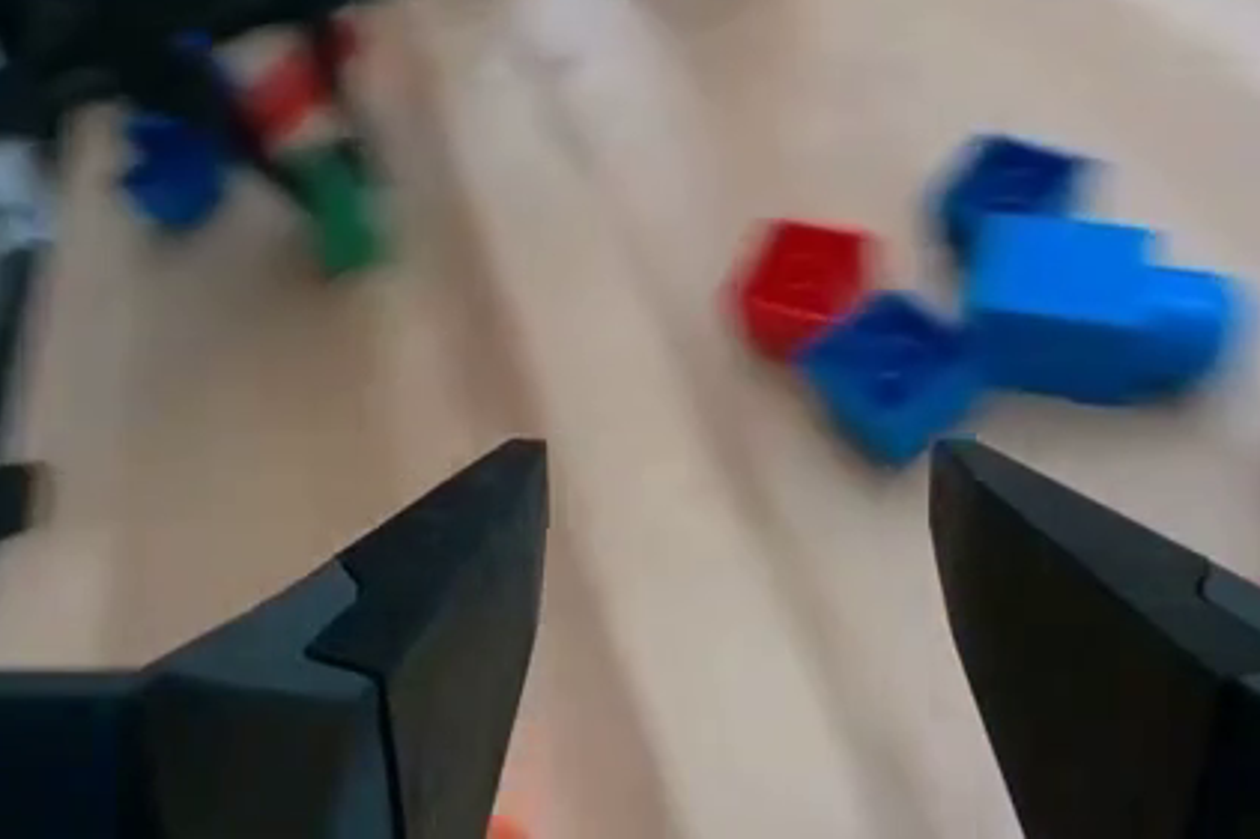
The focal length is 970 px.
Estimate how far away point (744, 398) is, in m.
0.267
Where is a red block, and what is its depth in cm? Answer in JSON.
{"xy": [804, 282], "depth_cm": 26.1}
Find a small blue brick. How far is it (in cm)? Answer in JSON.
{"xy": [1016, 177], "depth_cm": 26.5}
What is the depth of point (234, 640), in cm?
6.2
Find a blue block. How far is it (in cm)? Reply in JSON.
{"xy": [891, 365], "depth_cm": 23.7}
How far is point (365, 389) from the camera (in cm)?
31.0
